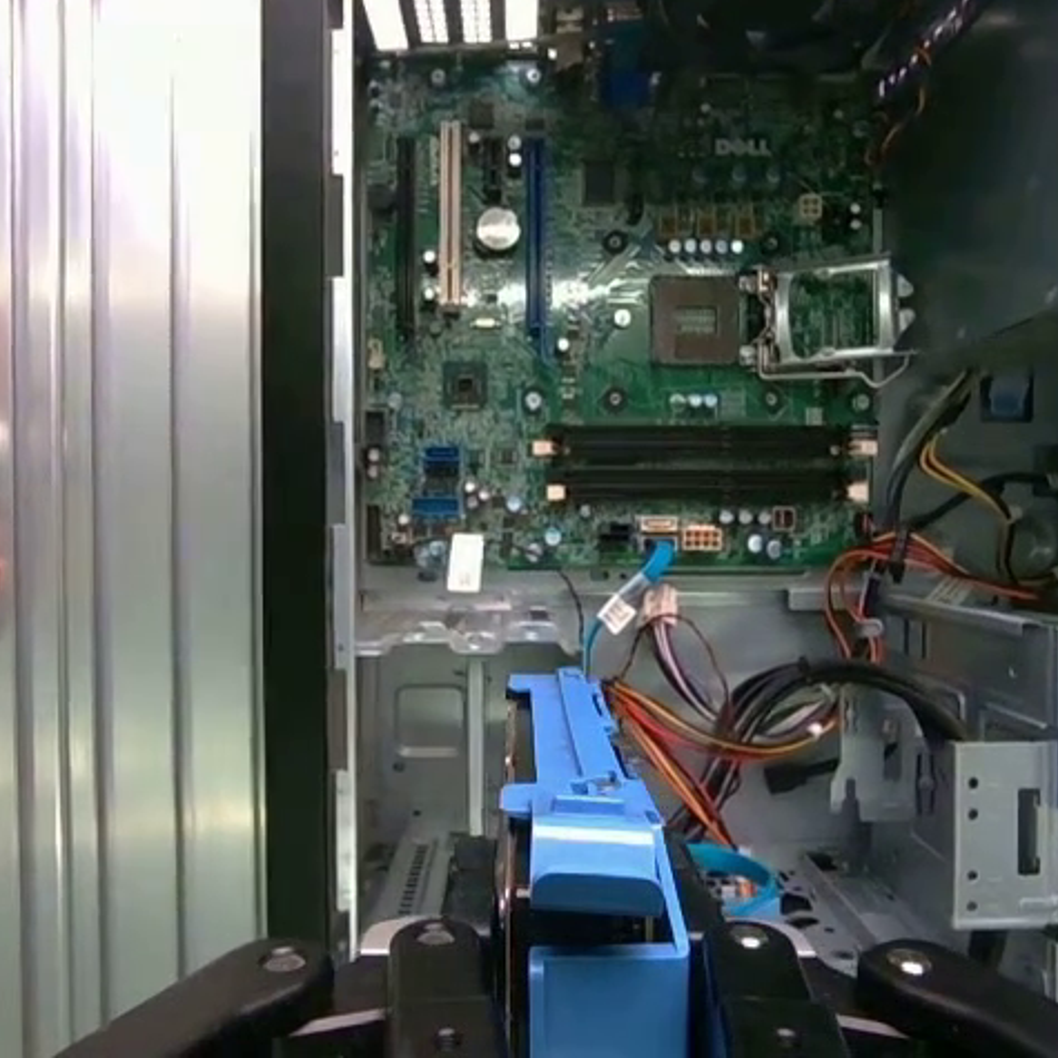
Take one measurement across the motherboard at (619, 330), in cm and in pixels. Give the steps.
Physical span ≈ 22.9 cm
Edge pixels: (618, 566), (622, 73)
Span in pixels = √((622 - 618)² + (566 - 73)²) = 493 px
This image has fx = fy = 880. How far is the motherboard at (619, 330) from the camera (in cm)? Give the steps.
Depth = focal length × physical span / span in pixels = 880 × 22.9 / 493 = 40.9 cm
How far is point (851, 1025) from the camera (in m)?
0.104
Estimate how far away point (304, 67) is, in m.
0.263
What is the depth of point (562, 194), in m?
0.419
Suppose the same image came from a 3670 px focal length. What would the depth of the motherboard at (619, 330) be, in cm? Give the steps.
Depth = focal length × physical span / span in pixels = 3670 × 22.9 / 493 = 170.5 cm
